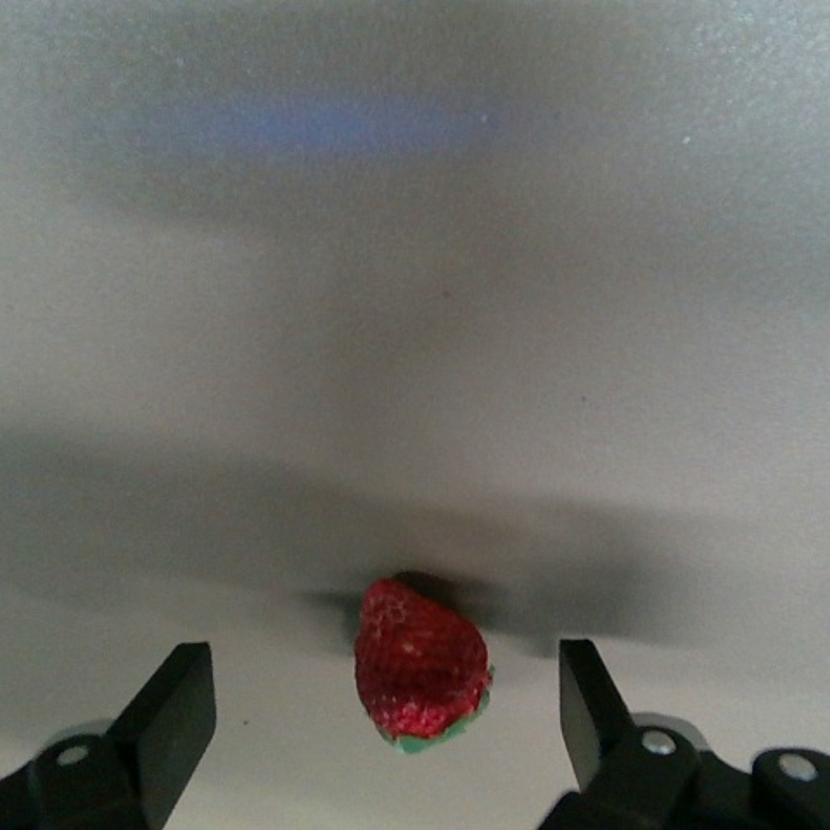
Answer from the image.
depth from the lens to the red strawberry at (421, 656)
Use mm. Close to 147 mm.
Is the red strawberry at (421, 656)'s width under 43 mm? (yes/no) yes
